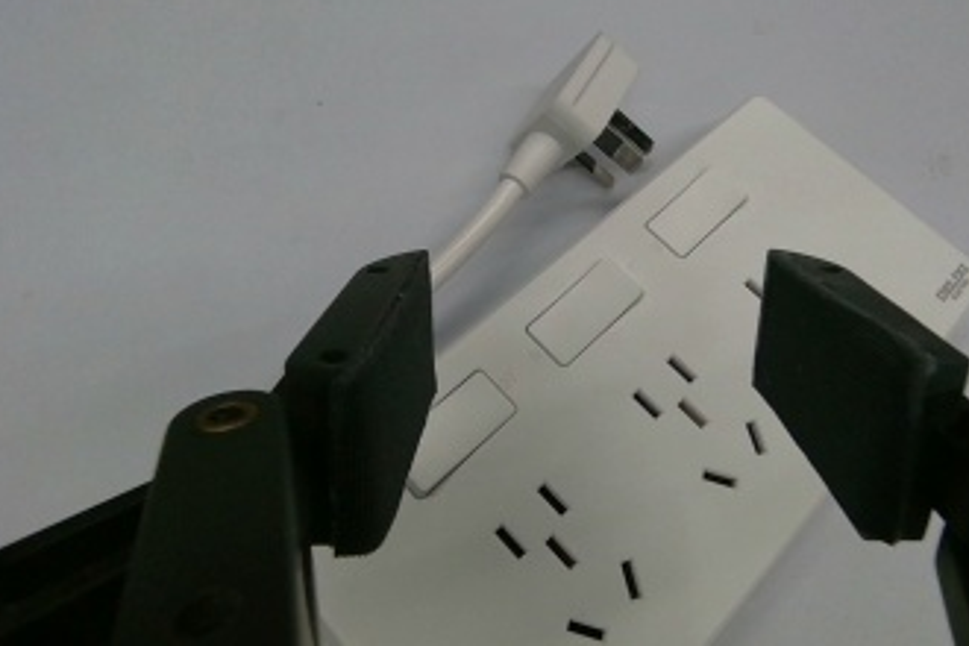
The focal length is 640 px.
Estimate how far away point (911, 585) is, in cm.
16.4
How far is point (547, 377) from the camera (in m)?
0.152
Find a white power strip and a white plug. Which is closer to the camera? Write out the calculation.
White power strip: pixel (618, 488), depth ≈ 14.3 cm
White plug: pixel (579, 124), depth ≈ 17.8 cm
Comparison: 14.3 < 17.8
Closer to the camera: white power strip
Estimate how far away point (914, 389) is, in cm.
7.4
